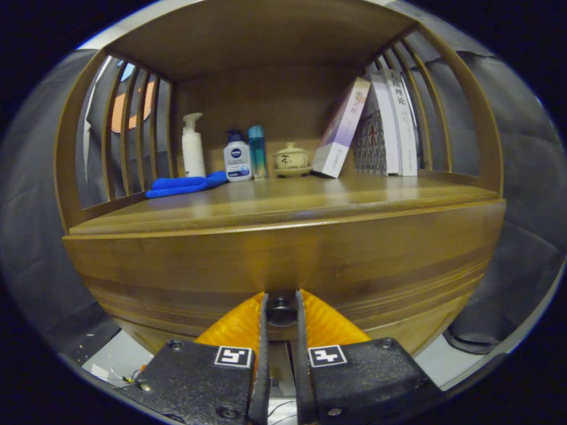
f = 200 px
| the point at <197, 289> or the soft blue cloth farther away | soft blue cloth |
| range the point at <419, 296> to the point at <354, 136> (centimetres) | 41.1 |
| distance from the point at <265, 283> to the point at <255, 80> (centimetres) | 51.8 |
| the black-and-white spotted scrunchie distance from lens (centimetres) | Not in frame. |
